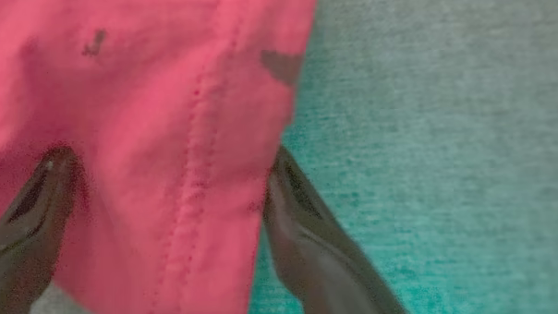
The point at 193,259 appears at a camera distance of 90 mm.
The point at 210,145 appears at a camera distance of 90 mm.
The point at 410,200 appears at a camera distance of 102 mm.
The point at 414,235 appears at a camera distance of 101 mm.
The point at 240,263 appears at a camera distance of 92 mm.
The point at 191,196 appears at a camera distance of 90 mm.
